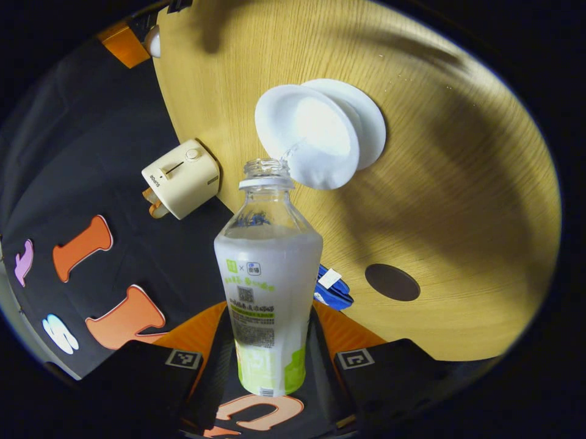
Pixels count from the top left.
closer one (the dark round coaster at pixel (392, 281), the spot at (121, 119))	The dark round coaster at pixel (392, 281).
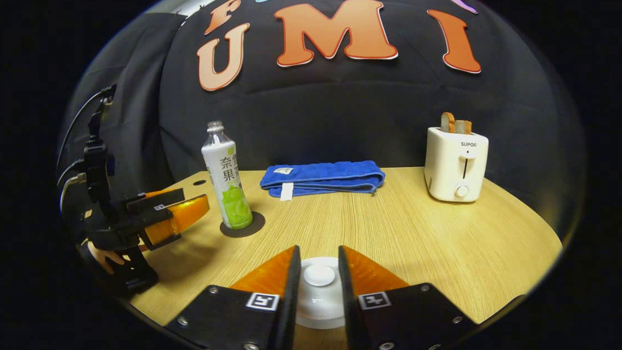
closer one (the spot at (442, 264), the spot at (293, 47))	The spot at (442, 264).
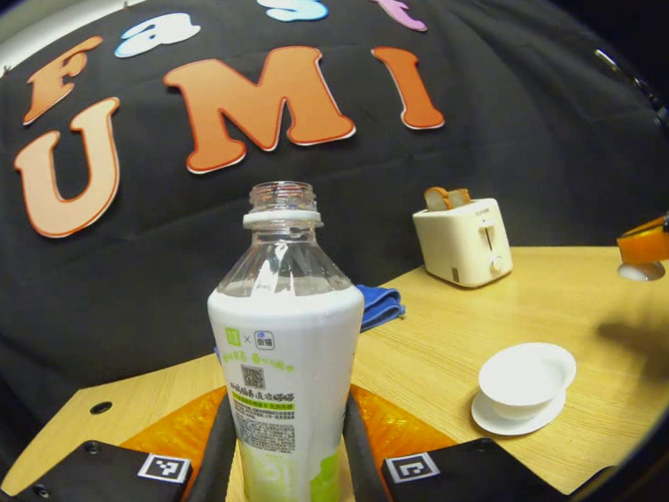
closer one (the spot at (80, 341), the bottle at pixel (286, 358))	The bottle at pixel (286, 358).
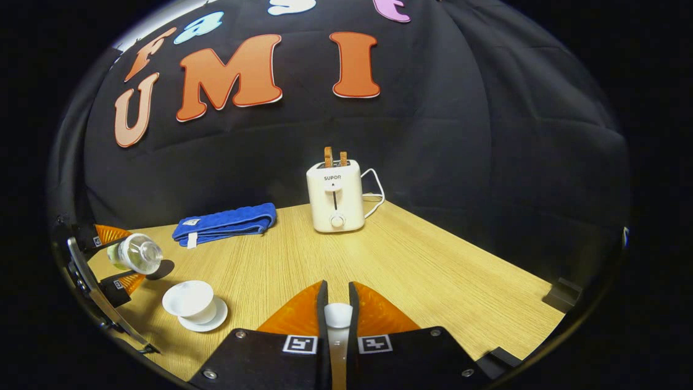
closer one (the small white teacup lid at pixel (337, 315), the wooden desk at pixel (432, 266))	The small white teacup lid.
